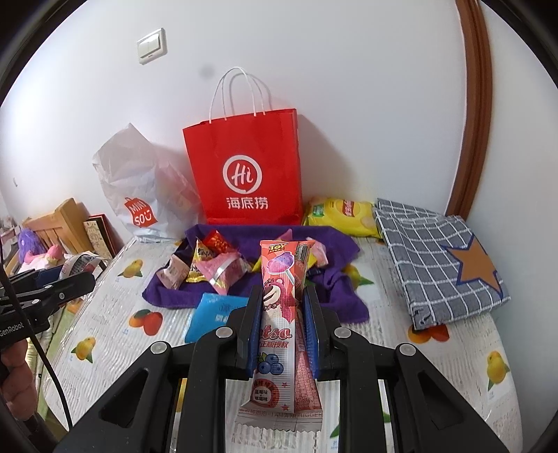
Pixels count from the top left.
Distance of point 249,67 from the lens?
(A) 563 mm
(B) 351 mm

(B) 351 mm

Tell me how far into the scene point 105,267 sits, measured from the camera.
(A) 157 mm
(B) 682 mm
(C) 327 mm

(B) 682 mm

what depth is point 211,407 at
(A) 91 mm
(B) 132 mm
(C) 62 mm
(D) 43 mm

(D) 43 mm

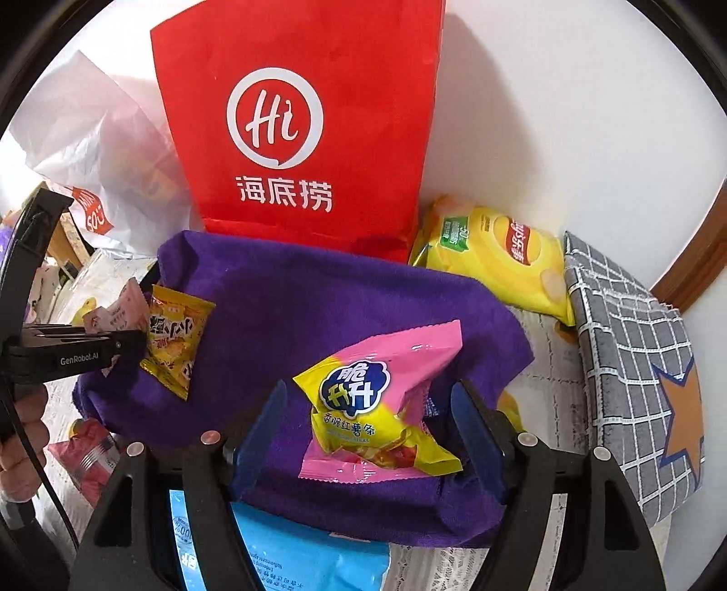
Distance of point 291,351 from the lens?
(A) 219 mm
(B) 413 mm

(A) 219 mm

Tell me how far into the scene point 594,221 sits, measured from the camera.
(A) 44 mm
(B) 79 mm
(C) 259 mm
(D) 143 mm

(C) 259 mm

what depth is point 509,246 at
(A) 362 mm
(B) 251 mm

(B) 251 mm

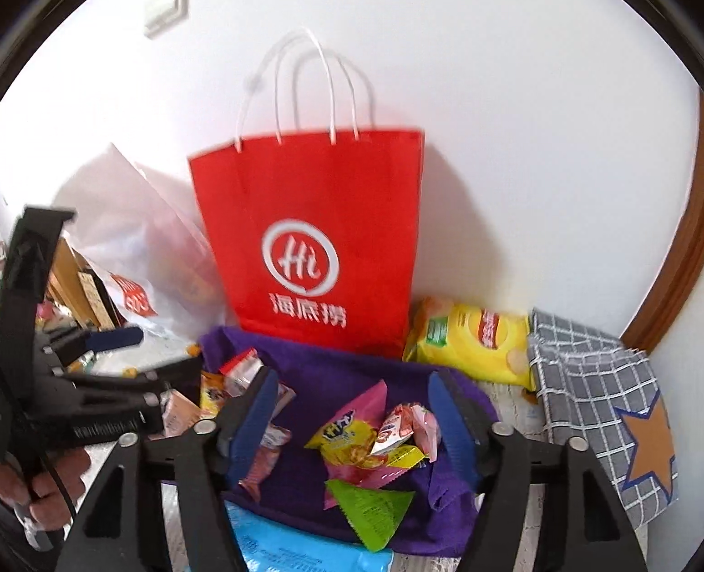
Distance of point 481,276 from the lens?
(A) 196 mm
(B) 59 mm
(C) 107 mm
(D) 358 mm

(D) 358 mm

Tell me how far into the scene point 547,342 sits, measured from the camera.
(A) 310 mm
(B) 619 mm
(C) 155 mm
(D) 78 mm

(A) 310 mm

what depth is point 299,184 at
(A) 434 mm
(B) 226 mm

(B) 226 mm

